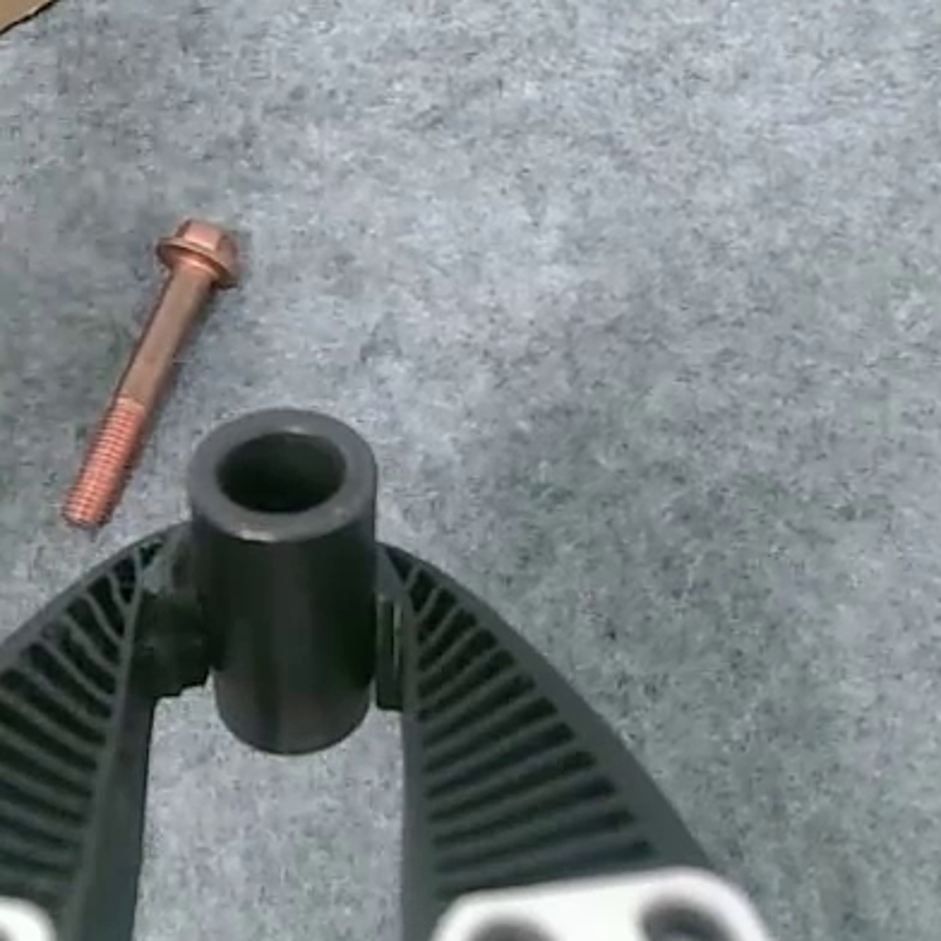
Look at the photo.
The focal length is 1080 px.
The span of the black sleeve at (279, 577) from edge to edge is 2 cm.
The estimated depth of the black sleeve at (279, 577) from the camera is 11 cm.
